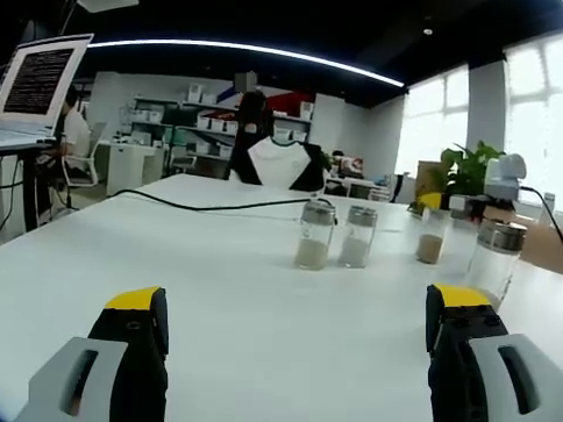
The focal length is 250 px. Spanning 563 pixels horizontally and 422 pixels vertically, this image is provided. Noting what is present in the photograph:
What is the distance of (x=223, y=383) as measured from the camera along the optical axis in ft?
0.438

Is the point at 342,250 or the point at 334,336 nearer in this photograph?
the point at 334,336

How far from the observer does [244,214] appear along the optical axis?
571 mm

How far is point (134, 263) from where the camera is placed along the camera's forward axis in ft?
0.843

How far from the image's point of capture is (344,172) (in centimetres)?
322.7

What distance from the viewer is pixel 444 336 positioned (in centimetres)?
6.6

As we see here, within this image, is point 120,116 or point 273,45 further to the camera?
point 120,116

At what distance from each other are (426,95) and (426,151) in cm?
95.6

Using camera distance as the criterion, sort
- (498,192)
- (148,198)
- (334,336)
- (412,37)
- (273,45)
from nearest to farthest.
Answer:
(334,336) → (498,192) → (148,198) → (412,37) → (273,45)

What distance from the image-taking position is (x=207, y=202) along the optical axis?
623mm

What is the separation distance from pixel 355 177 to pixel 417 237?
281.4cm

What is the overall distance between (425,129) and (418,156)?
1.421ft

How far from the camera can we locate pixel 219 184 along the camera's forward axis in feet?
3.200

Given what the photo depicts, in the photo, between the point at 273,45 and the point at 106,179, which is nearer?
the point at 106,179

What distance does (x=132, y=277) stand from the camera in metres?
0.228

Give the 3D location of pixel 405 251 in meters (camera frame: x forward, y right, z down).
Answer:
(0.450, 0.249, 0.089)

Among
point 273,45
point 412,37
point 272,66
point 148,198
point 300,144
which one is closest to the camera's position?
point 148,198

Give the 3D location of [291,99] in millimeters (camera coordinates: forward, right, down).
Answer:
(4781, 188, -2341)

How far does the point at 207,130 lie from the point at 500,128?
16.400 ft

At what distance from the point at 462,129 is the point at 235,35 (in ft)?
11.652

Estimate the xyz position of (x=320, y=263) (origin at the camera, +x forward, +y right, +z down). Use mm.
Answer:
(337, 54, 74)

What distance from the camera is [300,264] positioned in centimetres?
33.9

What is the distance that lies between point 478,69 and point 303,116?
351.7 centimetres
